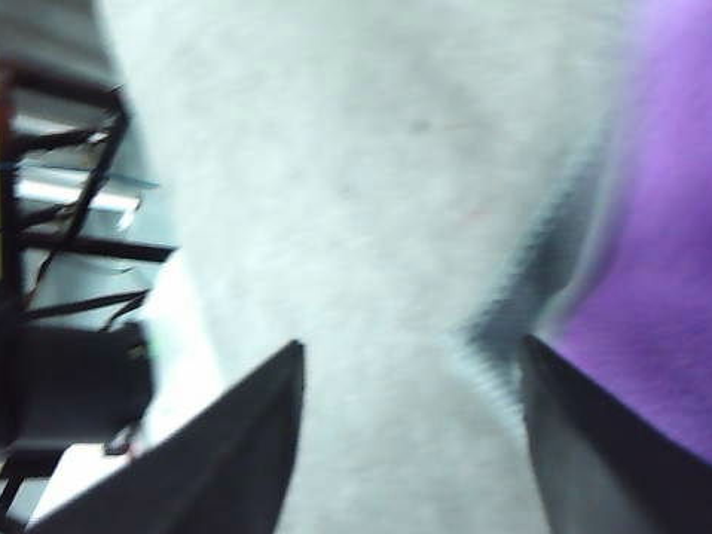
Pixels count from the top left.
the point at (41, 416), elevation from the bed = 5.1 centimetres
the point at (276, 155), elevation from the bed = 0.0 centimetres
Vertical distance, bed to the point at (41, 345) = 5.5 centimetres
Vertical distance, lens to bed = 14.3 centimetres
